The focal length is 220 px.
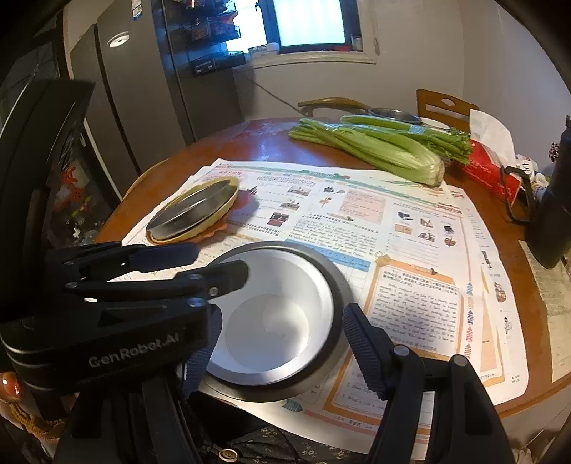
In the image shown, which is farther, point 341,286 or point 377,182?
point 377,182

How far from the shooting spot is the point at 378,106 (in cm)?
108.6

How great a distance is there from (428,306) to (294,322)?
0.466ft

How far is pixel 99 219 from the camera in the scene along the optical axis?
136.0 centimetres

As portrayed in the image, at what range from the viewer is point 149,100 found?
73.8cm

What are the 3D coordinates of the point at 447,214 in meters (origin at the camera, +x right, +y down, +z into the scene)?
(0.262, -0.055, 0.274)

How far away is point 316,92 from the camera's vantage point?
1.15 metres

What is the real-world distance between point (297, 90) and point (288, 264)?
1.45 meters

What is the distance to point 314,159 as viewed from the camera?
1.414ft

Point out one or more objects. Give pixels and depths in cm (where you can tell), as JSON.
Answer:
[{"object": "metal bowl", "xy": [335, 286]}, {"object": "fridge", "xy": [143, 89], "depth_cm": 69.1}, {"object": "white bowl", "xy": [278, 318], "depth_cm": 19.7}]

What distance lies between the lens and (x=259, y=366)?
0.17 meters

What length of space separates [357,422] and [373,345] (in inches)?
4.51

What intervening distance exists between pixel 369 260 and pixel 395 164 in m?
0.23

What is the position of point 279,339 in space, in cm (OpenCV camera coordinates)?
(-0.3, 8.1, 18.6)

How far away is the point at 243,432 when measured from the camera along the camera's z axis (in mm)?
226

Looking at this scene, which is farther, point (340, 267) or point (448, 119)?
point (448, 119)

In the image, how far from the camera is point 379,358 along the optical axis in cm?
7.1

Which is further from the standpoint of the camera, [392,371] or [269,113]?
[269,113]
